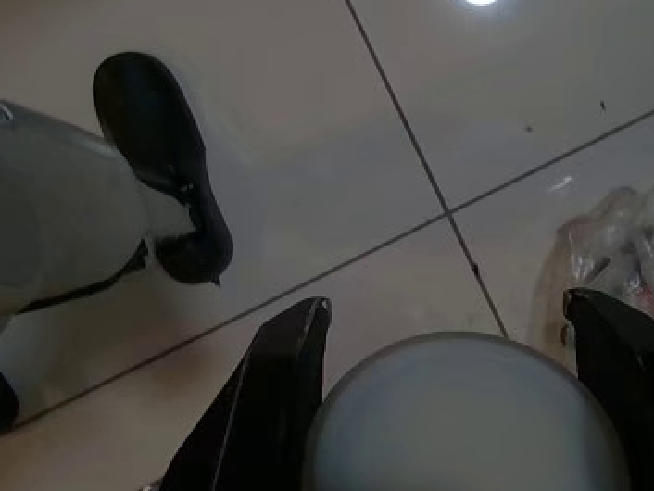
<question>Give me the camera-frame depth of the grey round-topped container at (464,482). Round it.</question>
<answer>That's 3 in.</answer>
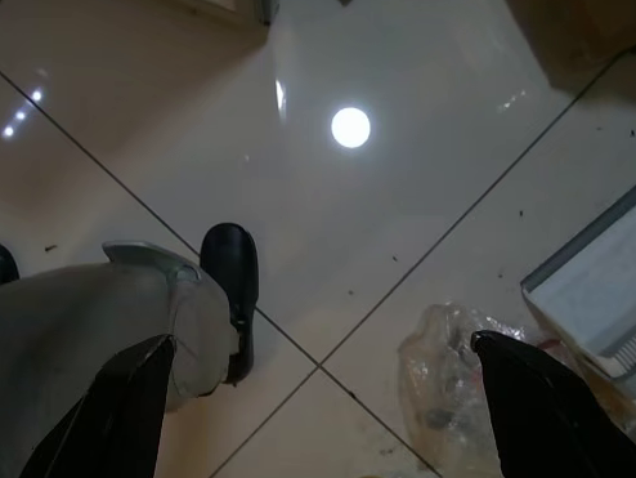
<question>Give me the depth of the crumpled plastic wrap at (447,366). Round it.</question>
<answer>That's 24 in.</answer>
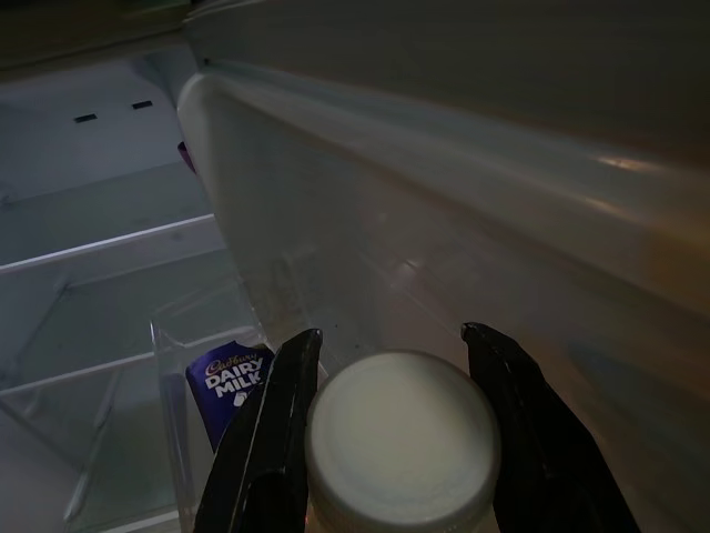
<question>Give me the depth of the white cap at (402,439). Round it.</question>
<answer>That's 3 in.</answer>
